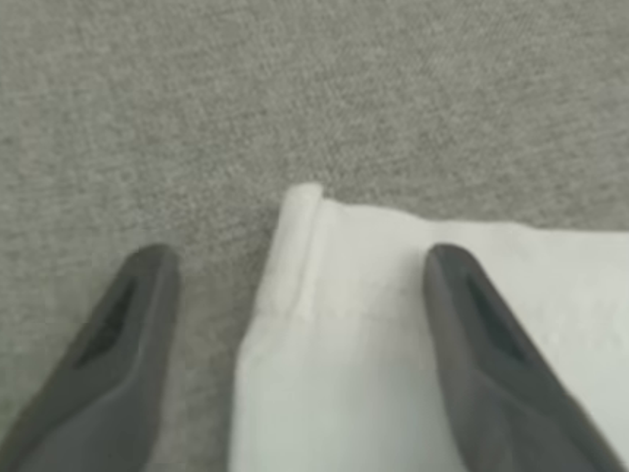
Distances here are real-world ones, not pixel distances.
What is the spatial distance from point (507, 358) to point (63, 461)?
0.048 meters

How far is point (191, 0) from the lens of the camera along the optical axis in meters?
0.112

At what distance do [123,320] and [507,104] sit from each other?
0.210ft

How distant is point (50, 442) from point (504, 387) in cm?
4.7

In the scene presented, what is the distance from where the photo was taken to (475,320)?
8.6cm

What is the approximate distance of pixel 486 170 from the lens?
0.103 metres

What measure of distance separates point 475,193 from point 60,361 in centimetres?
6.0

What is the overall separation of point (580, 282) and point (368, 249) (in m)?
0.030

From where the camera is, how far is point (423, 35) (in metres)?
0.113

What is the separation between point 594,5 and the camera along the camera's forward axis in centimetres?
12.0

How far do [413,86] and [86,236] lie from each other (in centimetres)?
5.2

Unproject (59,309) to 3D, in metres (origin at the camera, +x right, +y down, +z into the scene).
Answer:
(-0.031, 0.009, 0.087)

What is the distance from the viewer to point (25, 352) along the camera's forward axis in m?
0.085

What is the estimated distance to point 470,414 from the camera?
0.083 metres

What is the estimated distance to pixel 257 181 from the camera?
0.098 metres

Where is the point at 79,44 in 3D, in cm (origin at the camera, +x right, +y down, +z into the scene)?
(-3.5, -2.9, 10.6)

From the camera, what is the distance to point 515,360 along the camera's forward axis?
0.266 feet

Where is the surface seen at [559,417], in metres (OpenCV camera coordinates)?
(0.026, 0.019, 0.074)
